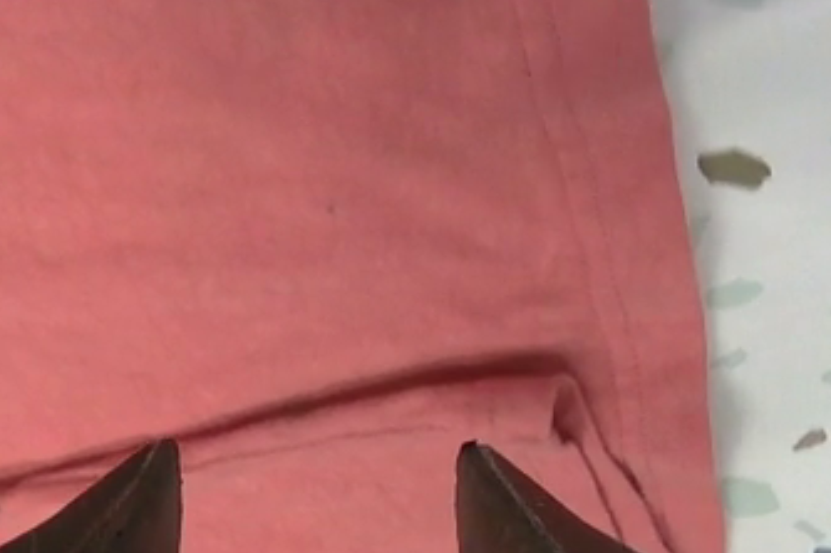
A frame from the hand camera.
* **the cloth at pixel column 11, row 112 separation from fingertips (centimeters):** 11.1
